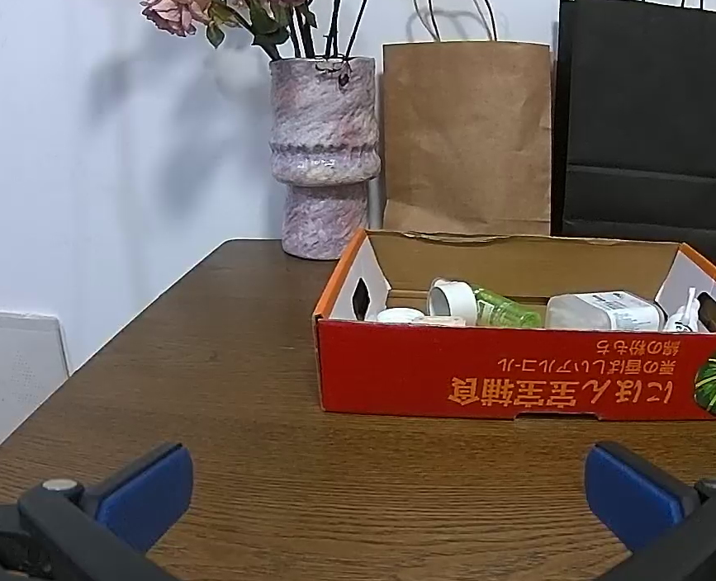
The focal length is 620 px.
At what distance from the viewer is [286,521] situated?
313mm

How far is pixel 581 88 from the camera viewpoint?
627mm

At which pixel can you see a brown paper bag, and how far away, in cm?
(463, 133), 70.9 cm

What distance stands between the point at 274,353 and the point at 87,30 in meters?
0.62

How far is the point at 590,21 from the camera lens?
604 millimetres

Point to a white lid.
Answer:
[399,314]

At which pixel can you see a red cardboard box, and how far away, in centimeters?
(546, 379), 38.3 centimeters

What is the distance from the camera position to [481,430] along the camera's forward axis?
1.286 ft

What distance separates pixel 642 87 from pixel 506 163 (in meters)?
0.19

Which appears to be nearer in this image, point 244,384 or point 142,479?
point 142,479

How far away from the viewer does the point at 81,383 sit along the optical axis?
17.94 inches

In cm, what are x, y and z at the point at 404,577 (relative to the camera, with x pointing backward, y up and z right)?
(-27.4, -13.8, 2.1)

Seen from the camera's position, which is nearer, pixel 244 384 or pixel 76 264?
pixel 244 384

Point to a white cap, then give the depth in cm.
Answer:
(452, 300), 50.2 cm

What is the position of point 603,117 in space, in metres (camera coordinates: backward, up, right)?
(-0.633, 0.195, 0.272)

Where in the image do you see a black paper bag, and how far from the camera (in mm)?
(661, 133), 624 mm

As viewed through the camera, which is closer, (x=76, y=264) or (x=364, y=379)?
(x=364, y=379)

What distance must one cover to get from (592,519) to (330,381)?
0.19 meters

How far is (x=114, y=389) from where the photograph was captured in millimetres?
447

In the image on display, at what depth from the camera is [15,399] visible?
1.05 meters

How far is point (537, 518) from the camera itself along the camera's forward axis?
306mm

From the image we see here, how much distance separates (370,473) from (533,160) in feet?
1.56

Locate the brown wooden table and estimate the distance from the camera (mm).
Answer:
(310, 486), 342 mm
